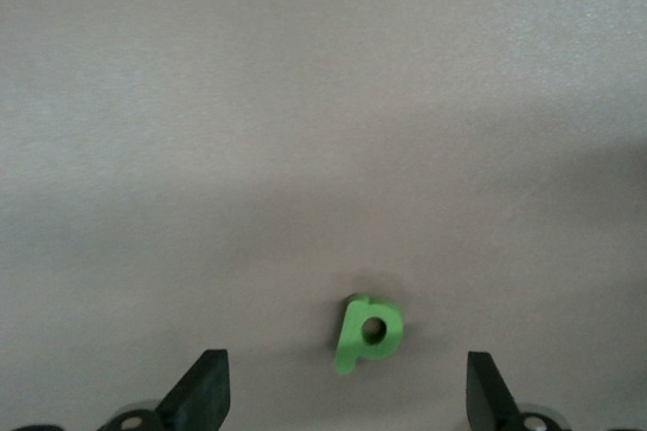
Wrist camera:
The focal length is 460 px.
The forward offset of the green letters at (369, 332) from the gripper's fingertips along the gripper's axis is 3 centimeters.
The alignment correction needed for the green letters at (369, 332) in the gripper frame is 1 centimeter right and 1 centimeter up.
